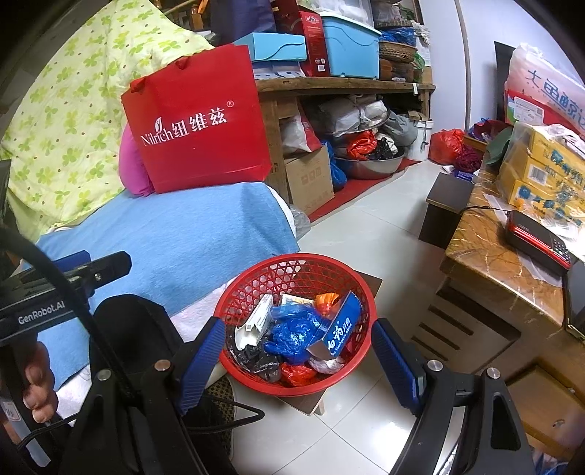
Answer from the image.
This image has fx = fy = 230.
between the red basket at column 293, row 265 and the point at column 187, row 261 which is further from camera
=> red basket at column 293, row 265
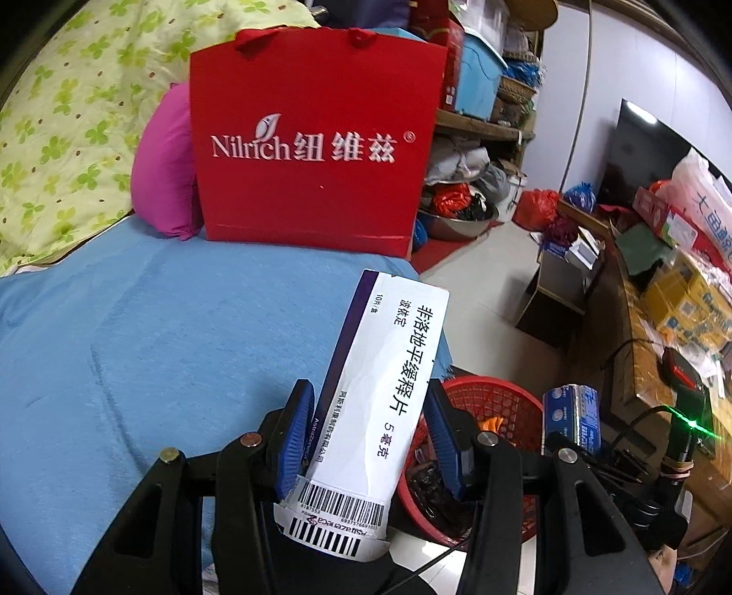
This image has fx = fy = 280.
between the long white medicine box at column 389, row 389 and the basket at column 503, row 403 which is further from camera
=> basket
